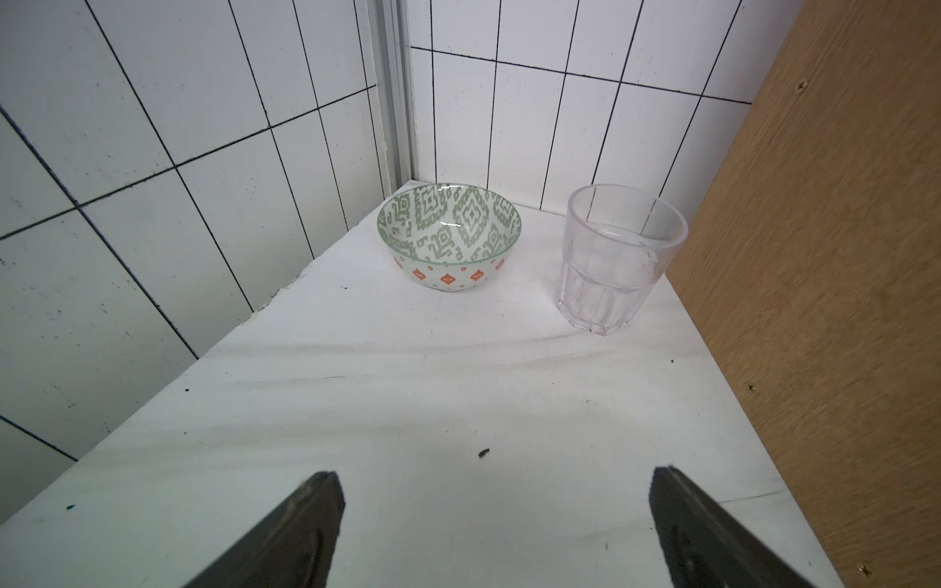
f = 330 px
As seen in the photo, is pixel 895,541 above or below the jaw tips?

below

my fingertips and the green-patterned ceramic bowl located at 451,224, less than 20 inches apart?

yes

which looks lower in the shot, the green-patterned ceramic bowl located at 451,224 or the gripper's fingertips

the gripper's fingertips

